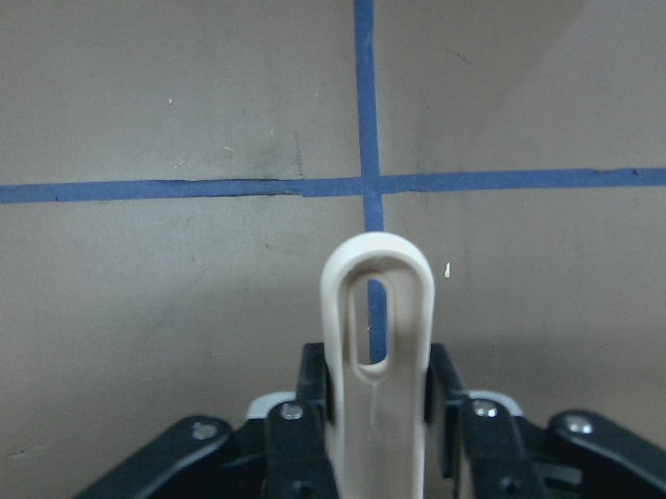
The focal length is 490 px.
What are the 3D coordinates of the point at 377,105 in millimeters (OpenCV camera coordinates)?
(20, -78, 264)

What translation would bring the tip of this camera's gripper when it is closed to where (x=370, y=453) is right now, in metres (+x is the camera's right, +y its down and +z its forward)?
(-0.001, 0.033, 0.010)

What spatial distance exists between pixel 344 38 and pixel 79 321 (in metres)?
0.209

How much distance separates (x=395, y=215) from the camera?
0.263 metres

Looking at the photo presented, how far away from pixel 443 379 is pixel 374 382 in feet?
0.116

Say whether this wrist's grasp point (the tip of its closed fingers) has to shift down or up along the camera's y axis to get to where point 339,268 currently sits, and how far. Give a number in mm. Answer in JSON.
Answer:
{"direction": "up", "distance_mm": 33}

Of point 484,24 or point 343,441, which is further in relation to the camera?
point 484,24

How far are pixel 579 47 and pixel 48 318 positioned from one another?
323mm

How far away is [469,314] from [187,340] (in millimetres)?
151

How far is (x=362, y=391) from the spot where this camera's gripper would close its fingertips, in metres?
0.010

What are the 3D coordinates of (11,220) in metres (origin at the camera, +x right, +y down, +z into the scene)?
(-0.176, -0.015, 0.259)

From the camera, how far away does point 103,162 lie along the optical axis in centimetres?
26.1

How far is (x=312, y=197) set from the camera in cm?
26.2

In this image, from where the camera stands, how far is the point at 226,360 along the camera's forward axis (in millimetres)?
258

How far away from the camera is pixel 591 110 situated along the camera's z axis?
266 millimetres

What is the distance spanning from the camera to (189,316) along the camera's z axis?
0.850 feet

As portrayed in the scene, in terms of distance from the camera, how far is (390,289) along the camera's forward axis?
14.6 centimetres

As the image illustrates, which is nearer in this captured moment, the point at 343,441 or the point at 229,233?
the point at 343,441

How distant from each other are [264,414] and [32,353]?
20.7cm

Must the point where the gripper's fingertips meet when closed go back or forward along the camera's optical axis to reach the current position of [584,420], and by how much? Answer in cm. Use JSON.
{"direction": "back", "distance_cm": 5.7}

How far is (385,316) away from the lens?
26.0 cm

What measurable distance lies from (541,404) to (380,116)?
0.178 meters

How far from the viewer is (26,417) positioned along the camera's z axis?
256 millimetres

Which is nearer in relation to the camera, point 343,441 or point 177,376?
point 343,441

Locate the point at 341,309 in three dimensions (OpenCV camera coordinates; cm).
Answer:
(0.0, 1.8, 14.4)
